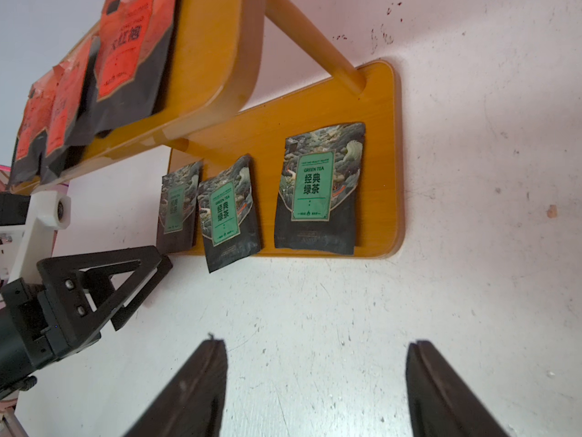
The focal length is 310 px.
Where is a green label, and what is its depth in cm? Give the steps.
Position in the image: (313, 189)
Endpoints: (310, 220), (316, 153)
Size in pixels = √((316 − 310)² + (220 − 153)²) = 67 px
Physical size ≈ 4.9 cm
Distance from the camera = focal length × physical size ÷ size in pixels = 310 × 4.9 ÷ 67 = 22.7 cm
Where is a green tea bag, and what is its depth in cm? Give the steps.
Position in the image: (228, 210)
Endpoints: (223, 171), (234, 261)
Size in pixels = √((234 − 223)² + (261 − 171)²) = 91 px
Physical size ≈ 8.2 cm
Distance from the camera = focal length × physical size ÷ size in pixels = 310 × 8.2 ÷ 91 = 27.9 cm
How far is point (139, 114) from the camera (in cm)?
12.3
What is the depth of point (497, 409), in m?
0.153
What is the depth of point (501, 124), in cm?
18.0
